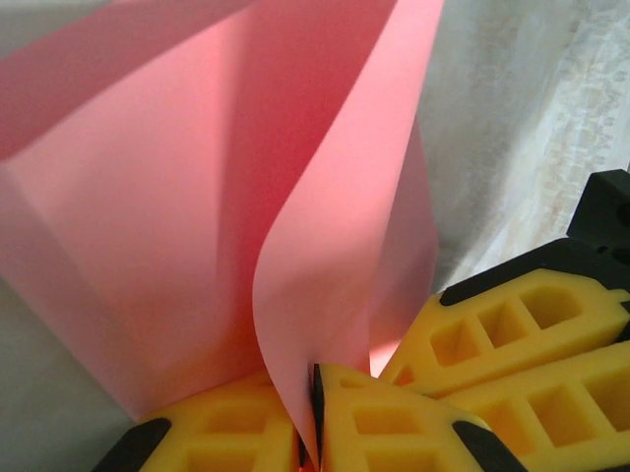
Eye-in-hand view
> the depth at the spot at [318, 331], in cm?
The spot at [318, 331] lies at roughly 8.4 centimetres from the camera.
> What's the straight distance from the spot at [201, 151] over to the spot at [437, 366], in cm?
From the spot at [201, 151] to the spot at [437, 366] it is 7.1 centimetres.
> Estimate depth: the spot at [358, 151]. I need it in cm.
The spot at [358, 151] is at a depth of 7.4 centimetres.
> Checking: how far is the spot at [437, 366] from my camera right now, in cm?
Along the camera's viewing axis, the spot at [437, 366] is 9.0 centimetres out.
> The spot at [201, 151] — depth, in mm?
The z-distance from the camera to the spot at [201, 151] is 59 millimetres.
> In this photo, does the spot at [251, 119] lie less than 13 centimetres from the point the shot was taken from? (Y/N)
Y.
